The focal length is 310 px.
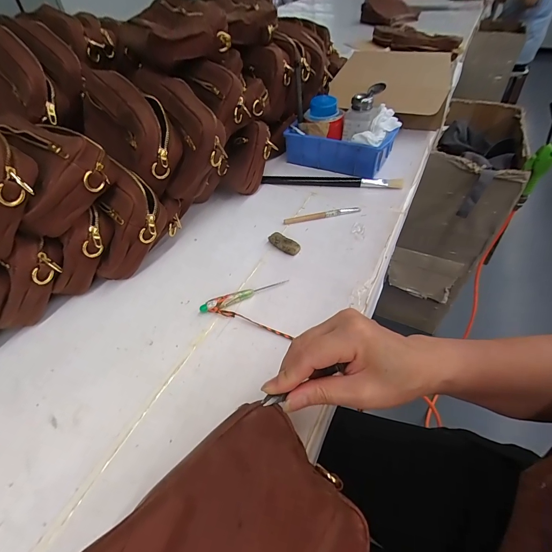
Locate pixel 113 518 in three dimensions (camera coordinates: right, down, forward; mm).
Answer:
(-129, 193, 248)

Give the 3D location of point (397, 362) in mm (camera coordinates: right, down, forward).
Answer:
(87, 62, 222)

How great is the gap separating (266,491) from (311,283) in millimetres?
262

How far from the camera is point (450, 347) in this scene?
0.266 m

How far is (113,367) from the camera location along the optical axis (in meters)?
0.342

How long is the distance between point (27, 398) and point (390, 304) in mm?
1170

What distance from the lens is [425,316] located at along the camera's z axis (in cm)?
123.6

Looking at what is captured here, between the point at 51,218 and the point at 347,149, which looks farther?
the point at 347,149

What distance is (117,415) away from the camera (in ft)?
1.004

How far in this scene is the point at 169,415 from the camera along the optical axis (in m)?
0.303

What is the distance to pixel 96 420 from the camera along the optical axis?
0.995 feet

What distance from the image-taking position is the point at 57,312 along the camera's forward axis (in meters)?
0.407

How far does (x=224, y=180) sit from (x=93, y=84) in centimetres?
22.7

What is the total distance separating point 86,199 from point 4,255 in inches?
4.03

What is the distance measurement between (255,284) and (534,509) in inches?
13.35

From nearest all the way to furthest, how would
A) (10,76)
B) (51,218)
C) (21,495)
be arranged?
(21,495)
(51,218)
(10,76)

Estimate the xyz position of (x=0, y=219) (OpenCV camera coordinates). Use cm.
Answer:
(-27.8, -5.6, 31.3)

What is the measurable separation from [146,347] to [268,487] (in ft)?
0.754

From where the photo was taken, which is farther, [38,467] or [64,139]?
[64,139]

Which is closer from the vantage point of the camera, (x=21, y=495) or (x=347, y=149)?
(x=21, y=495)

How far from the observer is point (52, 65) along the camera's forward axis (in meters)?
0.463

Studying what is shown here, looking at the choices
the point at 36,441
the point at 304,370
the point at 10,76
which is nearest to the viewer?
the point at 304,370

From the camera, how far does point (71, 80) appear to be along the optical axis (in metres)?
0.471
